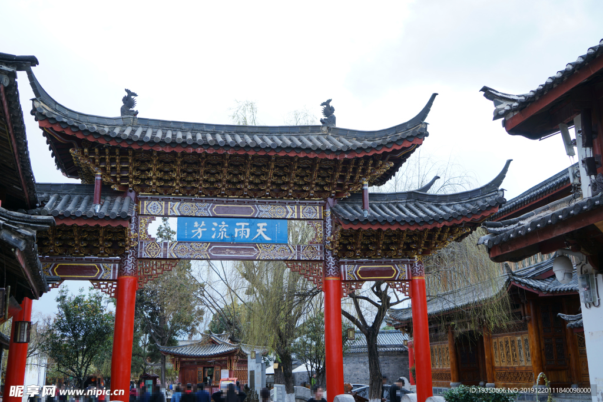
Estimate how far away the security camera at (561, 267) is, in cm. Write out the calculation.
Edge pixels: (563, 255), (563, 283)
Physical size ≈ 36.0 cm
Size in pixels = 283 - 255 = 28 px
Focal length ≈ 500 px
Distance = focal length × physical size / size in pixels = 500 × 36.0 / 28 = 642.9 cm
